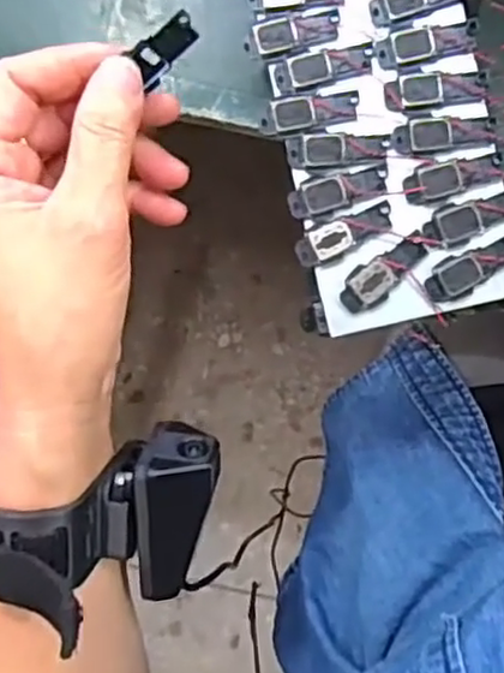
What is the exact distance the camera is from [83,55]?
0.279 meters

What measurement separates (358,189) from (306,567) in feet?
0.811

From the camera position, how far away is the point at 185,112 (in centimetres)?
33.0

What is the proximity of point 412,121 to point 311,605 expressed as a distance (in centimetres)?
27.7

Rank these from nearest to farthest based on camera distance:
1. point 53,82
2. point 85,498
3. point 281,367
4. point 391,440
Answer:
point 53,82 → point 85,498 → point 391,440 → point 281,367

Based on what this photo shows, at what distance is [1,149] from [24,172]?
1.1cm

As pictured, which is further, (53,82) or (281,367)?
(281,367)

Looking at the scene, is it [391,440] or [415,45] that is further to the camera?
[391,440]

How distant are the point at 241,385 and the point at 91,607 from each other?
2.452 feet

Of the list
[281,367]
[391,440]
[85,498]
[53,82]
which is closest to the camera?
[53,82]

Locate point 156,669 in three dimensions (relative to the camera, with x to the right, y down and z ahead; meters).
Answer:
(-0.119, 0.433, 1.088)

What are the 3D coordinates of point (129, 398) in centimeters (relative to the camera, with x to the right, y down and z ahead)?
(-15.8, 7.8, 107.3)

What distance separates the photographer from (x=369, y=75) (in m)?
0.302

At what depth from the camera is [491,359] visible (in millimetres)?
457

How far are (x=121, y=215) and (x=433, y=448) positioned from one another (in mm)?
222

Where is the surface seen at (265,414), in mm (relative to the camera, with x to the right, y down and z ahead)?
(23, 100, 1062)

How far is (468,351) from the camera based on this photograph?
18.28 inches

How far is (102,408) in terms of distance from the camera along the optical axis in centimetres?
30.2

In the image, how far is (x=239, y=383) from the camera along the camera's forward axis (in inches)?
42.11

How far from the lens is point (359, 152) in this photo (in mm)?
303

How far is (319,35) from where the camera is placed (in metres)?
0.302

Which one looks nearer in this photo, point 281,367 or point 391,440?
point 391,440

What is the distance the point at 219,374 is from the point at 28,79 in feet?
2.676
